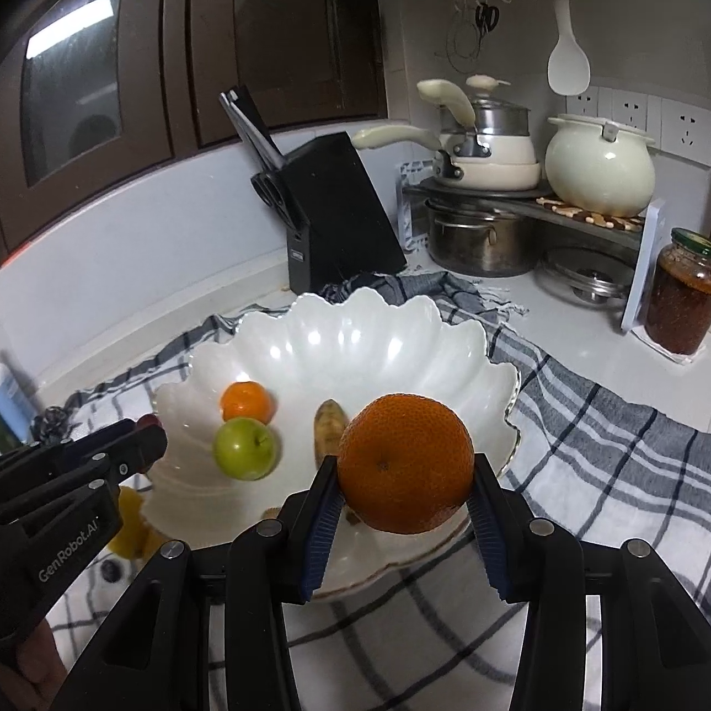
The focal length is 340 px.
Could you tell me whether the orange at 406,460 would fit into a gap 1.7 centimeters wide?
no
In this picture, how far from the camera is the jar at 688,293 (cm)?
The jar at 688,293 is at a depth of 28.1 centimeters.
Looking at this photo, what's the depth of the orange at 406,460 (cm)?
Along the camera's viewing axis, the orange at 406,460 is 9.7 centimeters out.
